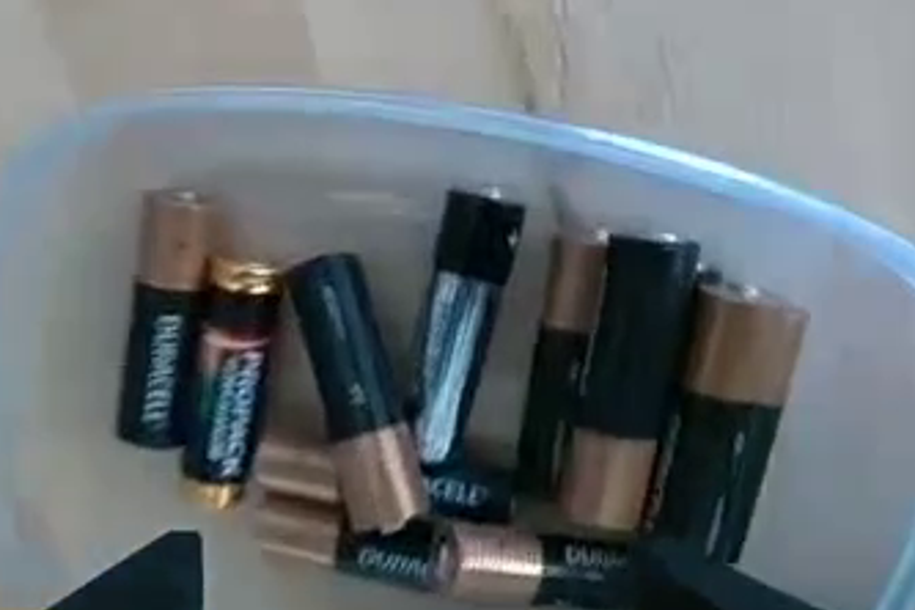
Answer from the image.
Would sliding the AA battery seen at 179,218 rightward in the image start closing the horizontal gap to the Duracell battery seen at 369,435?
Yes.
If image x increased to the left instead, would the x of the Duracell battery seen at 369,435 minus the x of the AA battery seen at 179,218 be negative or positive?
Negative.
